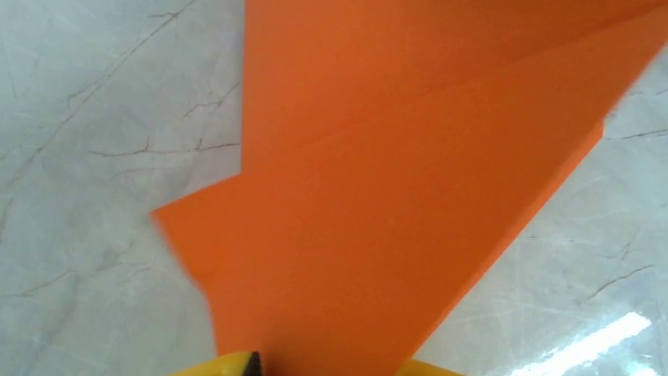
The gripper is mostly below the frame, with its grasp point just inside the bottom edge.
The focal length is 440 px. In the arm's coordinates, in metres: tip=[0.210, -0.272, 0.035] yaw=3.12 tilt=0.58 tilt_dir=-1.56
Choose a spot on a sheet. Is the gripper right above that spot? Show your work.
Sheet: at (403, 221)
Going straight down, the gripper lands at: (311, 374)
Gap right in the image ≈ 0.018 m
Gap up in the image ≈ 0.032 m
Image right, in the arm's axes = (cos(yaw), sin(yaw)) = (cos(3.12), sin(3.12)) = (-1.000, 0.022)
Image up, in the arm's axes = (-sin(yaw), cos(yaw)) = (-0.022, -1.000)
Move = gap right × image right + gap up × image up = 0.018 × (-1.000, 0.022) + 0.032 × (-0.022, -1.000) = (-0.019, -0.032) m
Goal = tip + move = (0.210, -0.272) + (-0.019, -0.032) = (0.191, -0.304) m
Length of the move = √((-0.019)² + (-0.032)²) = 0.037 m
Lined up (within 0.02 m)? 0.037 ≥ 0.02, so no
